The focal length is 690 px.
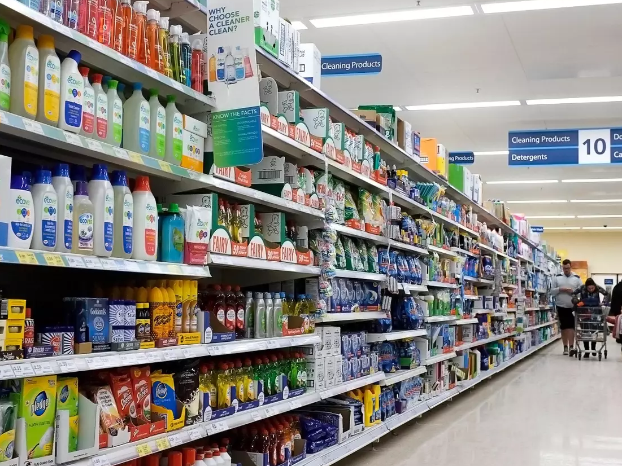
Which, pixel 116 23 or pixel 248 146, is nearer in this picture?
pixel 116 23

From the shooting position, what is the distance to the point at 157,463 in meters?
2.77

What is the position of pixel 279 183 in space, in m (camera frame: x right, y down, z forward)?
(-0.18, -0.29, 3.92)

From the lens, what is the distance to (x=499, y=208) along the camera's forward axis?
1194 cm

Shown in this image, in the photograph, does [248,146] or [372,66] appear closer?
[248,146]

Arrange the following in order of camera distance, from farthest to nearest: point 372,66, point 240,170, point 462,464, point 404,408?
1. point 372,66
2. point 404,408
3. point 462,464
4. point 240,170

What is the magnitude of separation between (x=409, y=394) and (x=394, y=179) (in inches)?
76.4

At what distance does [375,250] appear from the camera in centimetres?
559

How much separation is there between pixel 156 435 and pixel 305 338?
4.88ft

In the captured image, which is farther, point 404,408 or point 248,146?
point 404,408

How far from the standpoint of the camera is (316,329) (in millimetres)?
4304

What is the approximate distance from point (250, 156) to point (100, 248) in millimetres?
898

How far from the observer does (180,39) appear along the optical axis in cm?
302

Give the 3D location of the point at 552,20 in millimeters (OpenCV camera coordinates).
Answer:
(2537, -2239, 7263)

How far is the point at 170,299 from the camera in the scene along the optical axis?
2822mm

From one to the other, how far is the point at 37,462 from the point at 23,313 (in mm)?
478

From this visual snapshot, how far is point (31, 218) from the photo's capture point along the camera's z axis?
2137 millimetres

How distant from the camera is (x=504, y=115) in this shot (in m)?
11.1

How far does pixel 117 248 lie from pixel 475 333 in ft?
24.5

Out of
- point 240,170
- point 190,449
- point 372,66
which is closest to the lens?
point 190,449

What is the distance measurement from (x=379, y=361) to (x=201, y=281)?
2.23 meters

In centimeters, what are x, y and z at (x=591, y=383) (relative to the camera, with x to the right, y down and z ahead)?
(384, 207, 955)

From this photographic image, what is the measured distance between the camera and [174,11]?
3.14 metres
